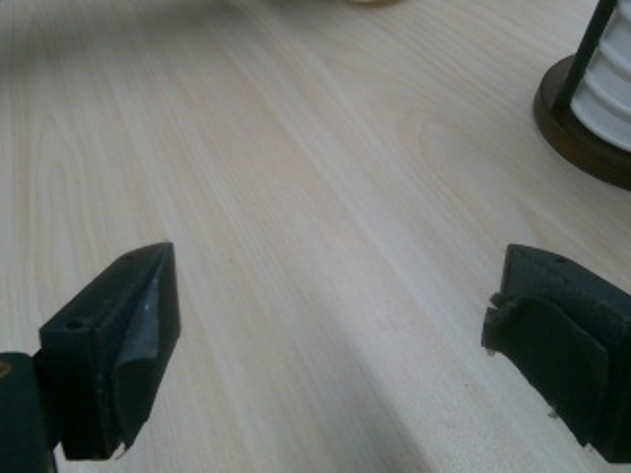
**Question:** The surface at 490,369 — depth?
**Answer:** It's 15.6 centimeters away.

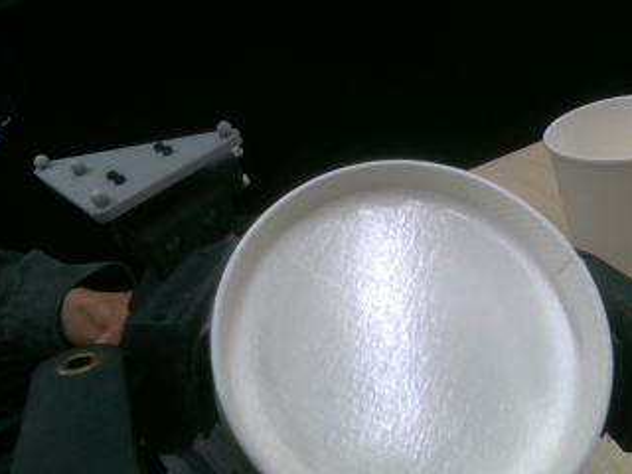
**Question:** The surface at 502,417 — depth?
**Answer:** It's 6.9 centimeters away.

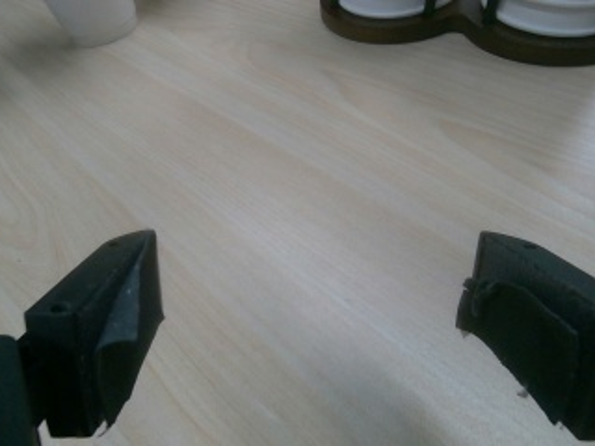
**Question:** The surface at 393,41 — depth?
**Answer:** It's 26.9 centimeters away.

